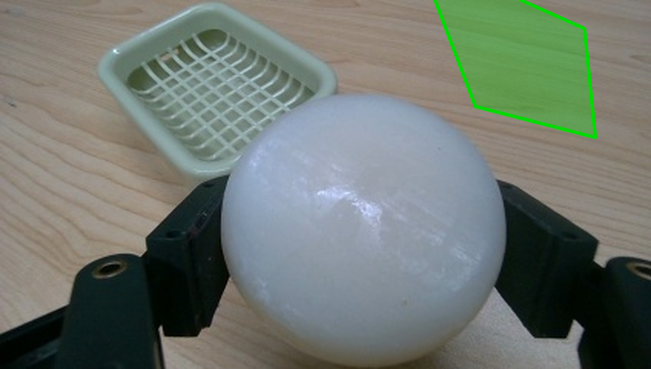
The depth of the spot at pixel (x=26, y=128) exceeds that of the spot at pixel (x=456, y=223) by 13.5 cm.
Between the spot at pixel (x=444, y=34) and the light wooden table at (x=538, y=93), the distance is 7.1 cm.
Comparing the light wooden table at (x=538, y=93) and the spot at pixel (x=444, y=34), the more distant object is the spot at pixel (x=444, y=34).
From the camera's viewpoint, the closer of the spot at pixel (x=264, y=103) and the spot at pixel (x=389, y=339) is the spot at pixel (x=389, y=339).
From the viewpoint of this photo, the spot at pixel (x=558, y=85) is 18.6 cm away.
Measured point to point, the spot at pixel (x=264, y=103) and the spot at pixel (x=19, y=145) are 15.2 cm apart.
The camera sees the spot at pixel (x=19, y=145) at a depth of 19.6 cm.
